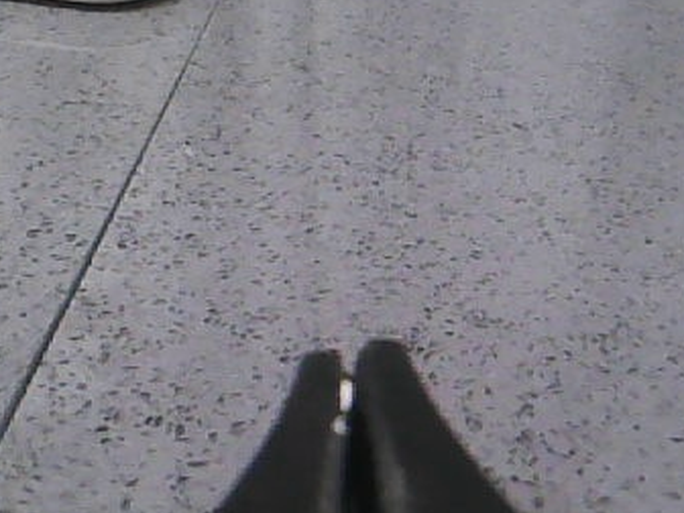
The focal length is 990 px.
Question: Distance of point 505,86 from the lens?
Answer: 36.7 cm

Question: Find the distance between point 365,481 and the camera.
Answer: 8.9 cm

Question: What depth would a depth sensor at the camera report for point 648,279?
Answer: 26.9 cm

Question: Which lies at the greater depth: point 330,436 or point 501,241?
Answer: point 501,241

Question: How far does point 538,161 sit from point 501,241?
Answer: 5.2 cm

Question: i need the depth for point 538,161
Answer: 32.0 cm

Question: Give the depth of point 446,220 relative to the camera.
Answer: 28.6 cm

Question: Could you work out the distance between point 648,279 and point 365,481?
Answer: 19.7 cm

